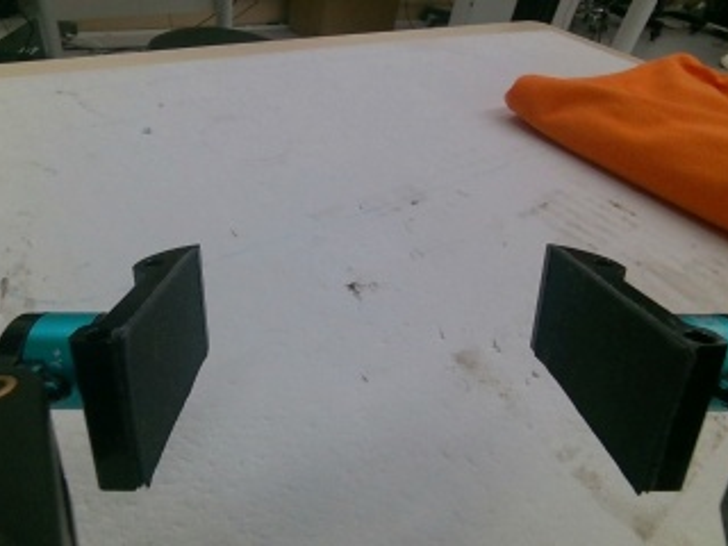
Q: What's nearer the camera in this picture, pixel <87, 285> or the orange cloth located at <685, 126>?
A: pixel <87, 285>
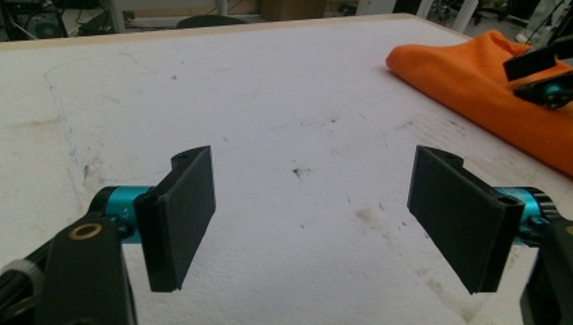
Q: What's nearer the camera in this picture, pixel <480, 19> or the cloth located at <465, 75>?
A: the cloth located at <465, 75>
